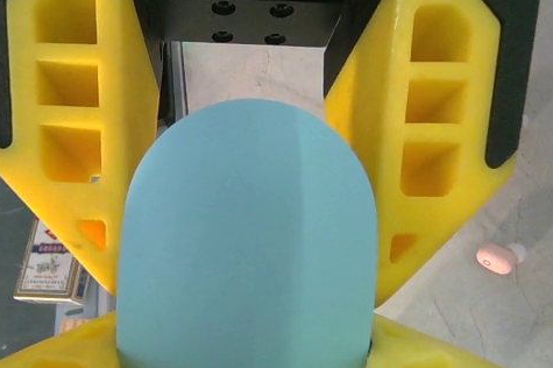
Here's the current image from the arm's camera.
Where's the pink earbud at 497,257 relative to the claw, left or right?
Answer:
right
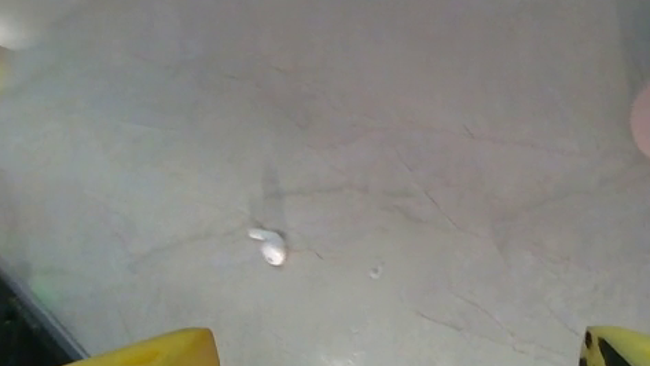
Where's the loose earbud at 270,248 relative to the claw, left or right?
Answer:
left
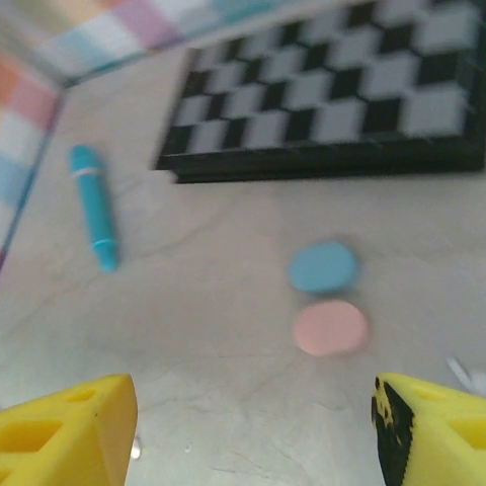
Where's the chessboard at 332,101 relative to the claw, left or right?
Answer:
right
